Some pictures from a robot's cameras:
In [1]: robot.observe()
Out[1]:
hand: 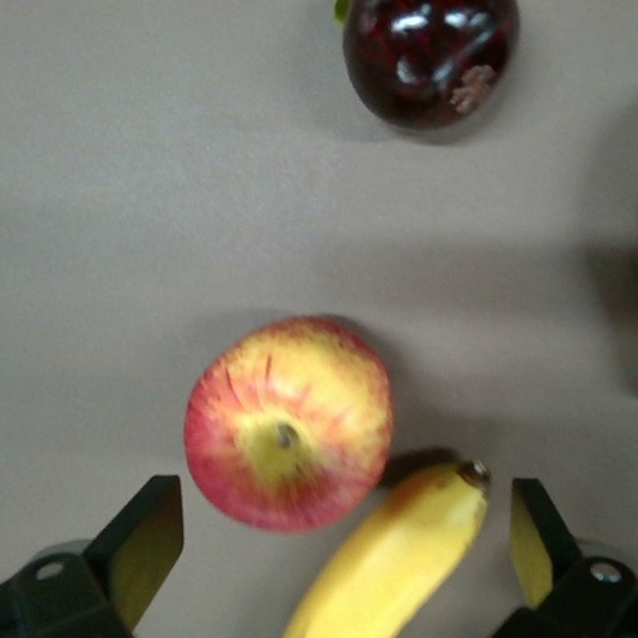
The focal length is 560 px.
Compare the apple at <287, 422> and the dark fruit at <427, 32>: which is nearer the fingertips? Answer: The apple
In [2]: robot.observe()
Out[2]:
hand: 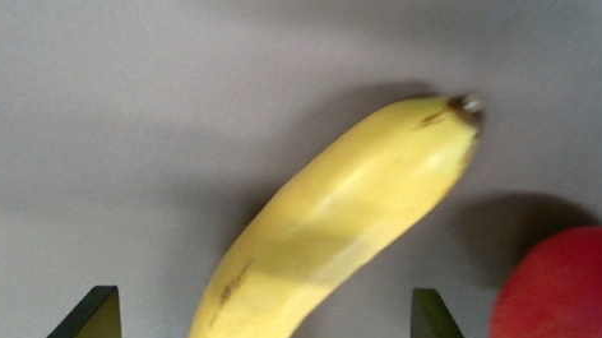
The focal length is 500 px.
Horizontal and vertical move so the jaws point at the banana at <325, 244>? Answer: 0.020 m to the right, 0.023 m up
